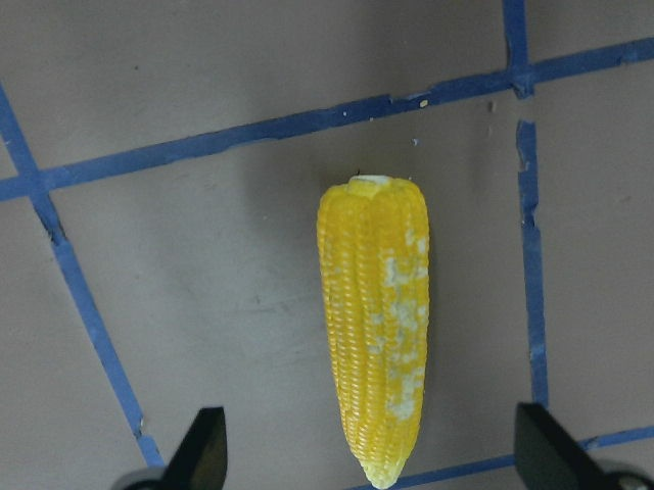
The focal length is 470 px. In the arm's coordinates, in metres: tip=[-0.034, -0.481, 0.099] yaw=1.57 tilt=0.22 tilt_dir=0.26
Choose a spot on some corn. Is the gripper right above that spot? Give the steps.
Corn: at (373, 227)
Where the gripper would land: (349, 331)
Gap right in the picture ≈ 0.010 m
Gap up in the picture ≈ 0.050 m
Picture right, in the arm's axes = (cos(yaw), sin(yaw)) = (cos(1.57), sin(1.57)) = (0.001, 1.000)
Picture up, in the arm's axes = (-sin(yaw), cos(yaw)) = (-1.000, 0.001)
Move = gap right × picture right + gap up × picture up = 0.010 × (0.001, 1.000) + 0.050 × (-1.000, 0.001) = (-0.050, 0.010) m
Target = tip + move = (-0.034, -0.481) + (-0.050, 0.010) = (-0.084, -0.471) m
Distance to move = √((-0.050)² + 0.010²) = 0.051 m
Lined up (within 0.02 m)? 0.051 ≥ 0.02, so no
